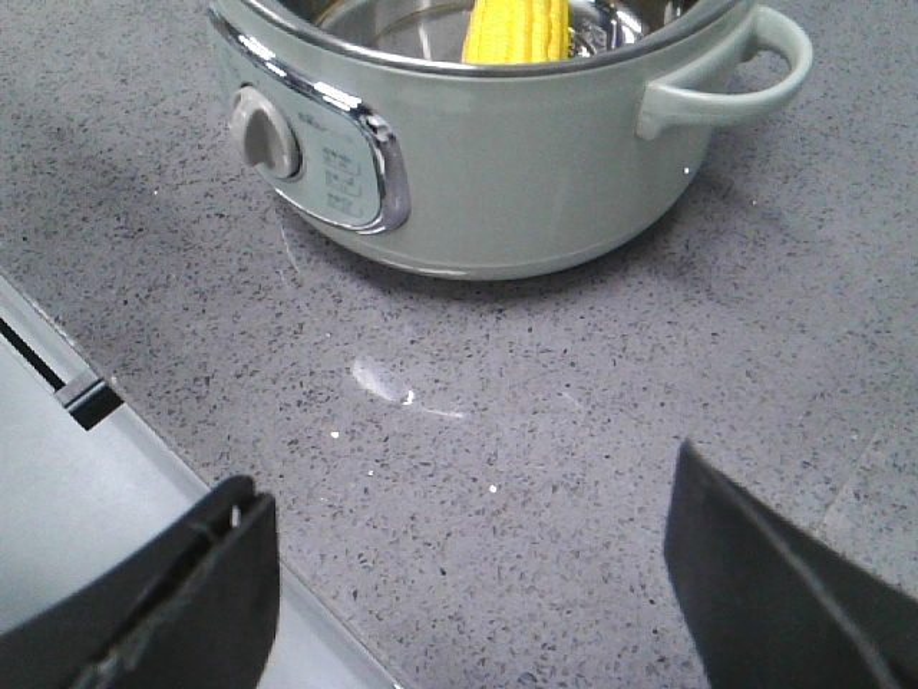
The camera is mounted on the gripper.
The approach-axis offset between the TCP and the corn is 25 cm.
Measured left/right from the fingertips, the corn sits 3 cm to the right.
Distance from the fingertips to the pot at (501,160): 18 cm.
